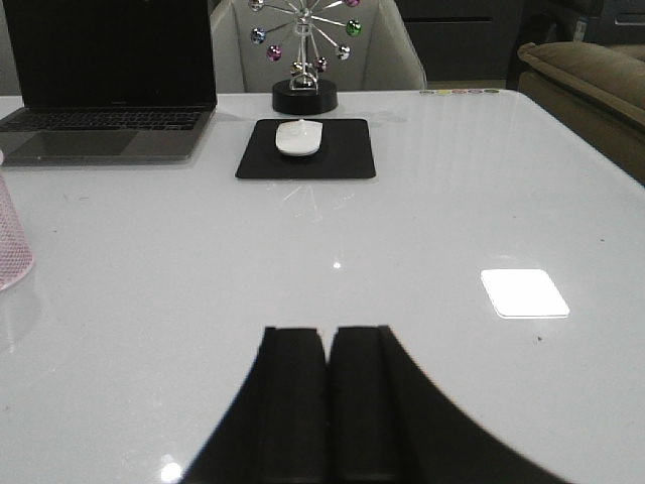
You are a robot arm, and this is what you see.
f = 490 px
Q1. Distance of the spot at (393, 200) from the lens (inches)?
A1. 20.7

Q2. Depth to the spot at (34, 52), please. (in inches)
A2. 29.7

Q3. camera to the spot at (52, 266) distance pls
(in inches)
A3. 16.8

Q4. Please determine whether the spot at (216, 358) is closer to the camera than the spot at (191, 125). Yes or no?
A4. Yes.

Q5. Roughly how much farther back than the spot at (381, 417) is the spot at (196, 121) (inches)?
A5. 24.8

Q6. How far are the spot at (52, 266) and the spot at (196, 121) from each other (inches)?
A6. 13.8

